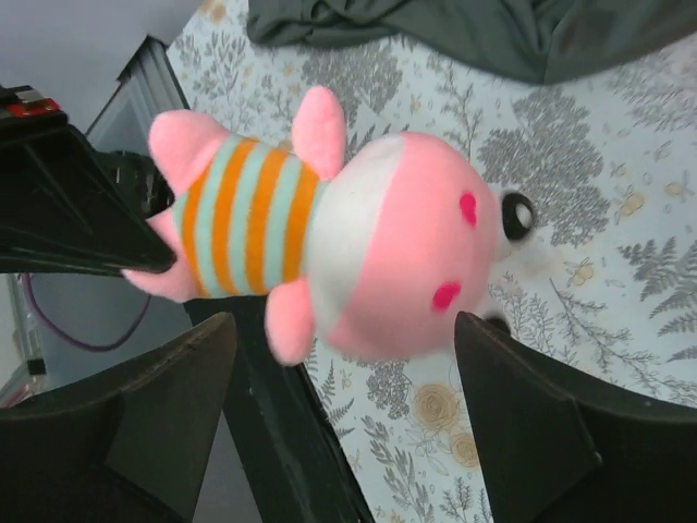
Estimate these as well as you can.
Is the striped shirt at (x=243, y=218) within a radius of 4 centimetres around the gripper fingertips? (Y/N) N
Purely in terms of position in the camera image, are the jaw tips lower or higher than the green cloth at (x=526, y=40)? lower
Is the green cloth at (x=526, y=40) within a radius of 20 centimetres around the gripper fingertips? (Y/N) N
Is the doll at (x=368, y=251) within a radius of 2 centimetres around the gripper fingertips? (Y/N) N
